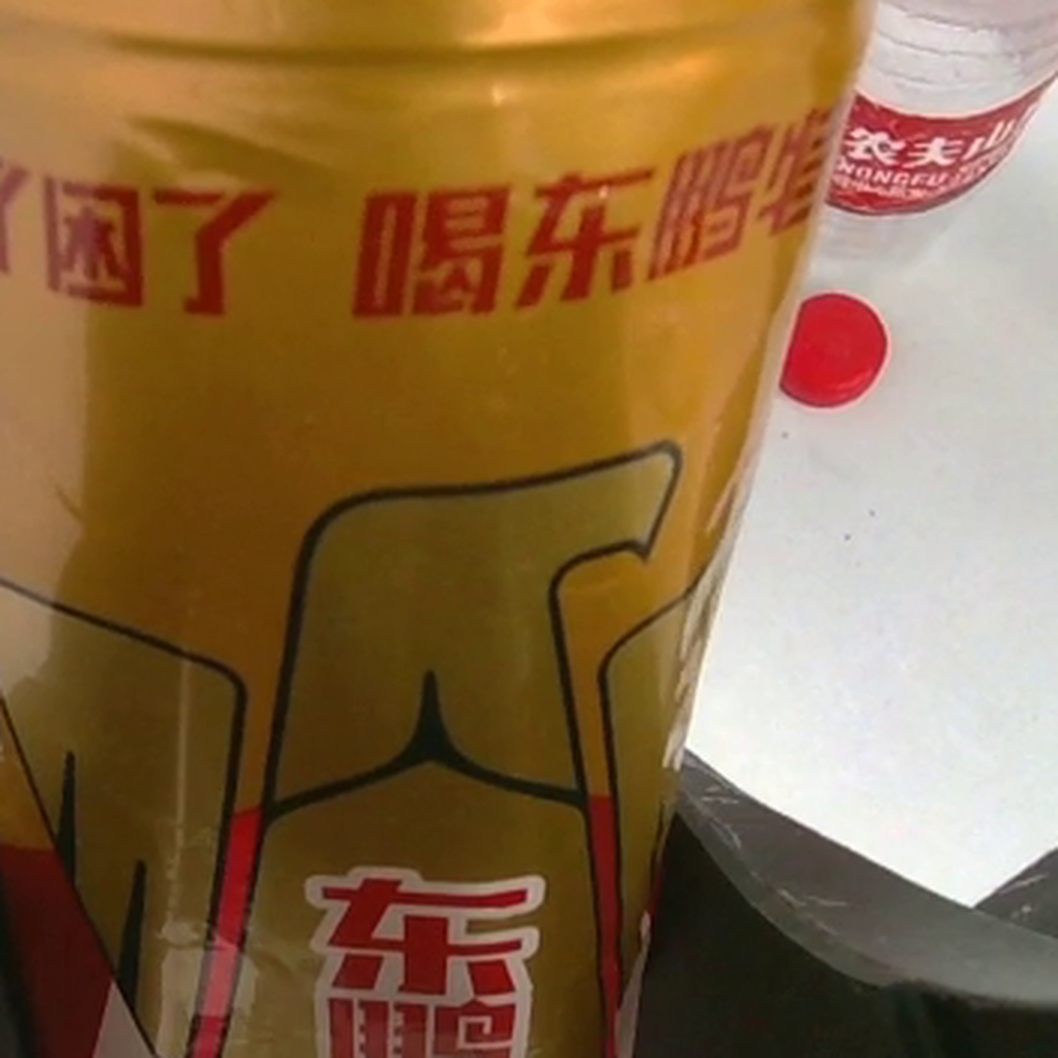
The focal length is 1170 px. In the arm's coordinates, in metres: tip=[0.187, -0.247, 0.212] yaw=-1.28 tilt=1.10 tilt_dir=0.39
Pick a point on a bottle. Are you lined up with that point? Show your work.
Bottle: at (328, 229)
Spot straight below the gripper: (346, 735)
Error right in the picture ≈ 0.018 m
Error up in the picture ≈ 0.016 m
Picture right, in the arm's axes = (cos(yaw), sin(yaw)) = (cos(-1.28), sin(-1.28)) = (0.287, -0.958)
Picture up, in the arm's axes = (-sin(yaw), cos(yaw)) = (0.958, 0.287)
Move = error right * picture right + error up * picture up = 0.018 * (0.287, -0.958) + 0.016 * (0.958, 0.287) = (0.020, -0.013) m
Goal = tip + move = (0.187, -0.247) + (0.020, -0.013) = (0.207, -0.260) m
Length of the move = sqrt(0.020^2 + (-0.013)^2) = 0.024 m
Lined up (within 0.02 m)? 0.024 >= 0.02, so no
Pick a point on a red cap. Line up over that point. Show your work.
Red cap: at (840, 346)
Spot straight below the gripper: (346, 735)
Error right in the picture ≈ 0.107 m
Error up in the picture ≈ 0.125 m
Picture right, in the arm's axes = (cos(yaw), sin(yaw)) = (cos(-1.28), sin(-1.28)) = (0.287, -0.958)
Picture up, in the arm's axes = (-sin(yaw), cos(yaw)) = (0.958, 0.287)
Move = error right * picture right + error up * picture up = 0.107 * (0.287, -0.958) + 0.125 * (0.958, 0.287) = (0.150, -0.067) m
Goal = tip + move = (0.187, -0.247) + (0.150, -0.067) = (0.337, -0.314) m
Length of the move = sqrt(0.150^2 + (-0.067)^2) = 0.164 m
Lined up to begin with (within 0.02 m)? 0.164 >= 0.02, so no
